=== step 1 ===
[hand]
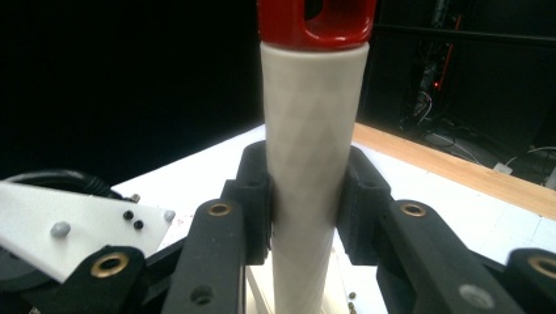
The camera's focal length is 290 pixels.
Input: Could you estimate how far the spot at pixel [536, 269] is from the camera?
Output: 0.056 m
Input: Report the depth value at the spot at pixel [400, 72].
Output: 1.361 m
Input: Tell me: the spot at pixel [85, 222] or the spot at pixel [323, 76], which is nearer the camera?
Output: the spot at pixel [323, 76]
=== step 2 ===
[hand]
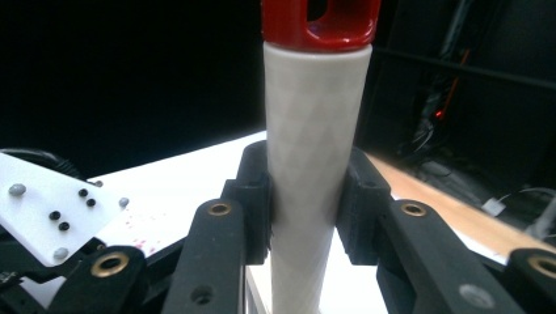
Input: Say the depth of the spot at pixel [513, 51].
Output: 1.381 m
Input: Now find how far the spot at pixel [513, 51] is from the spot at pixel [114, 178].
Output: 1.779 m
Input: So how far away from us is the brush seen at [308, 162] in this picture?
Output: 0.076 m
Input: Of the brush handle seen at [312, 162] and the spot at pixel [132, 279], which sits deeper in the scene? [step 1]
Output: the brush handle seen at [312, 162]
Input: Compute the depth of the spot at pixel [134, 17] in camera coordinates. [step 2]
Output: 0.764 m
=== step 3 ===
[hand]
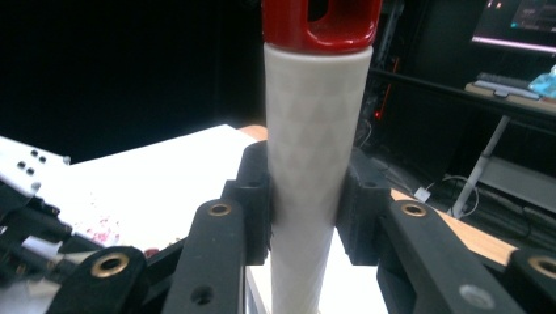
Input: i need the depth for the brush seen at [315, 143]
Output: 0.072 m
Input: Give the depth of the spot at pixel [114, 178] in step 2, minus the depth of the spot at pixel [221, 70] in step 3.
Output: -1.007 m
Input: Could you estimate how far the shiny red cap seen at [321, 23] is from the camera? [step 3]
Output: 0.062 m
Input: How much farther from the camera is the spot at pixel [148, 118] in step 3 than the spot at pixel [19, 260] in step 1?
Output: 1.091 m
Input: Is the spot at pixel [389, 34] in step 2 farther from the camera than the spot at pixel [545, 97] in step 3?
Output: yep
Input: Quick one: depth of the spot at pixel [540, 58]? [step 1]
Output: 1.235 m
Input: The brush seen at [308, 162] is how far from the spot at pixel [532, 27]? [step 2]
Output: 1.794 m
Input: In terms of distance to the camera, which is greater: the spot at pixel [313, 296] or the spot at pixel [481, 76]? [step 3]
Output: the spot at pixel [481, 76]
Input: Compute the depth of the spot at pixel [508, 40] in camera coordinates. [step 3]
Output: 1.241 m
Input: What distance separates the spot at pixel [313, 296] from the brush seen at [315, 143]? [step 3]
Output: 0.074 m
